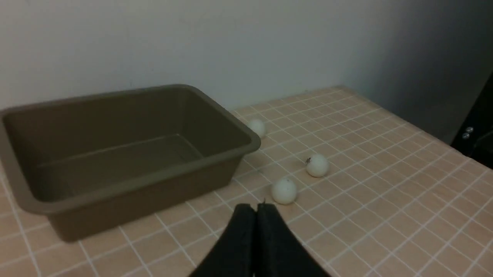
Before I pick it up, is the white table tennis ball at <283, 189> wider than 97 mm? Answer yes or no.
no

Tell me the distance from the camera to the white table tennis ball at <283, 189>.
529 mm

